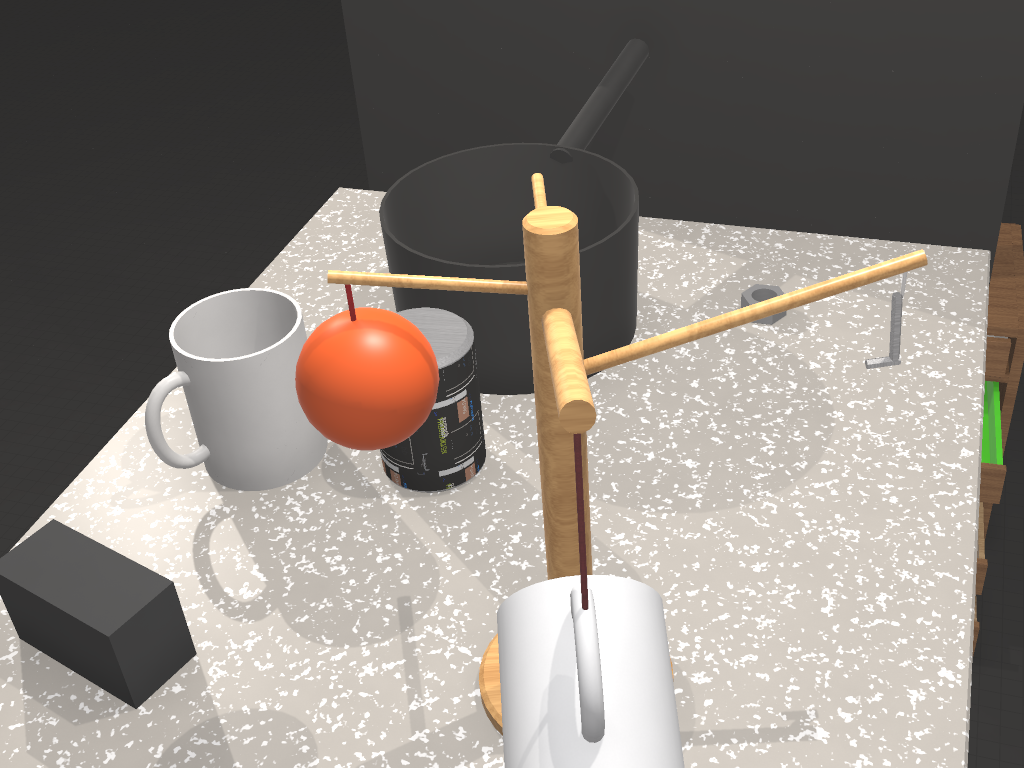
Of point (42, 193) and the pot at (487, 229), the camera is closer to the pot at (487, 229).
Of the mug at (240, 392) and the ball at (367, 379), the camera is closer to the ball.
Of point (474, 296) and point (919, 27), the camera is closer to point (474, 296).
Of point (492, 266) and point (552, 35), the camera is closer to point (492, 266).
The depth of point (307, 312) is 106 cm.
